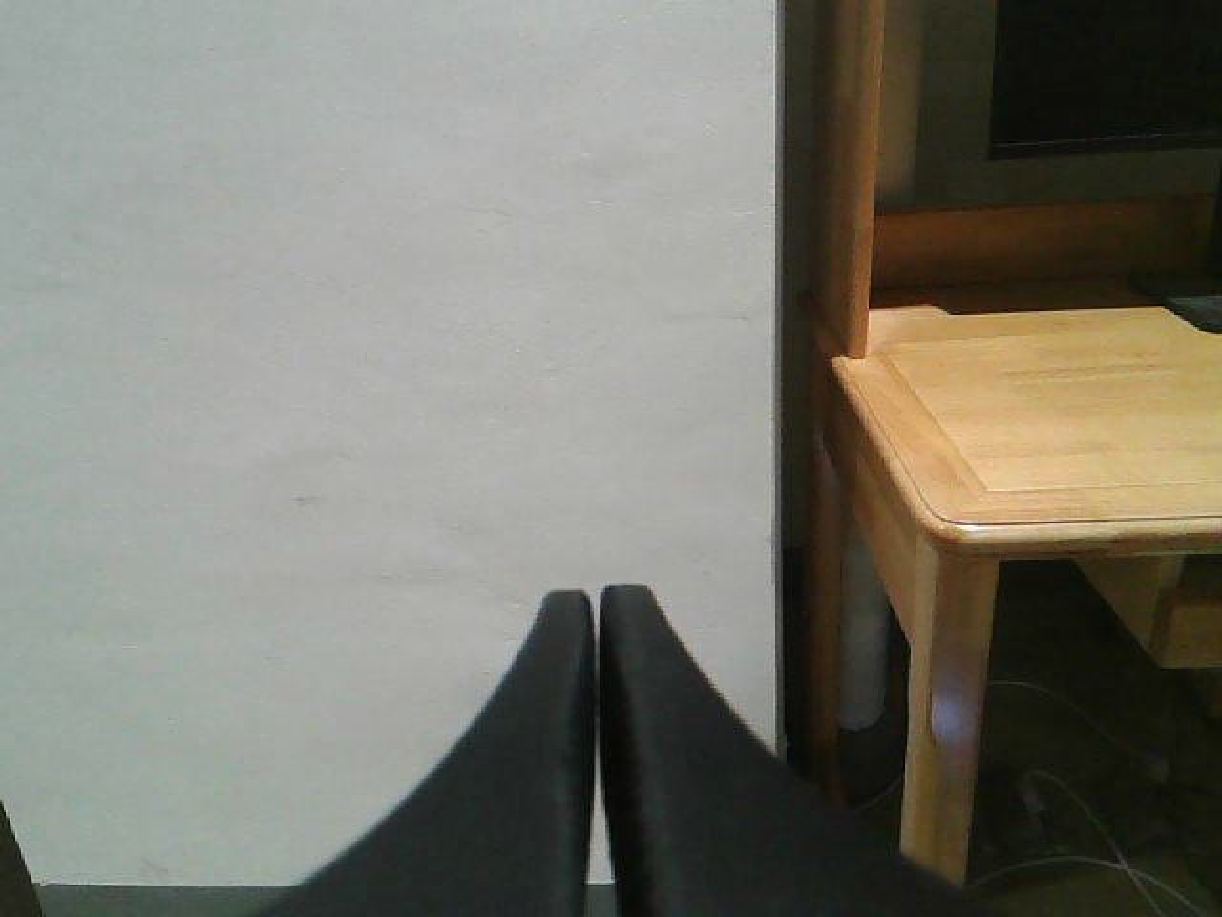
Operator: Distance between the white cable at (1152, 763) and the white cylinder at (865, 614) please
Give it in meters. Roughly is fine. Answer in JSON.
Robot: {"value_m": 0.48}
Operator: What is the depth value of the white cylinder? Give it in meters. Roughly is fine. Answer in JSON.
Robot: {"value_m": 1.23}
